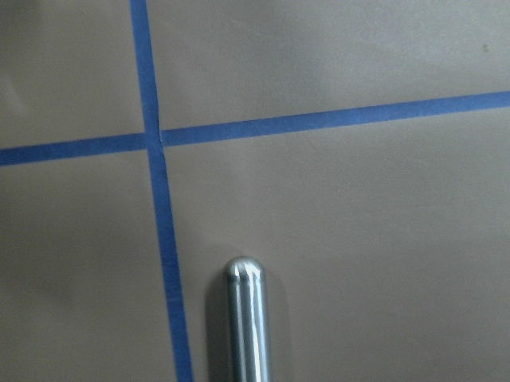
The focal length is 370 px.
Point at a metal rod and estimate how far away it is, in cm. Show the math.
Pixel: (243, 270)
Endpoints: (229, 321), (266, 318)
Apparent span = √((266 − 229)² + (321 − 318)²) = 37 px
Real span ≈ 2.1 cm
Distance from the camera = focal length × real span ÷ apparent span = 370 × 2.1 ÷ 37 = 21.0 cm
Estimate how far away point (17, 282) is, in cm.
20.7
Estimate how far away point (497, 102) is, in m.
0.22
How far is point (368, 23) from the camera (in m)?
0.22
